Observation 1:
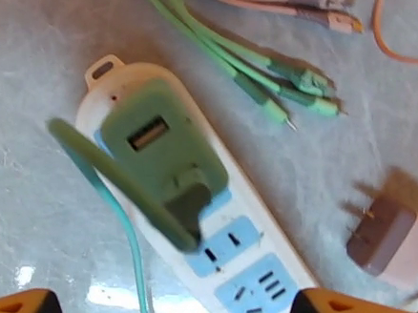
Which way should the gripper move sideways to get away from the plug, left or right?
left
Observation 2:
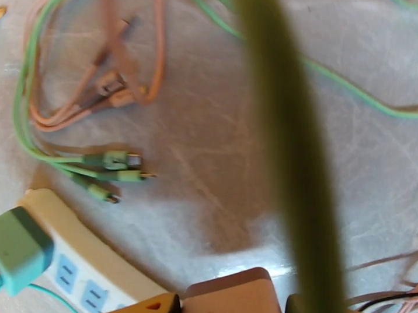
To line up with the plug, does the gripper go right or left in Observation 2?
left
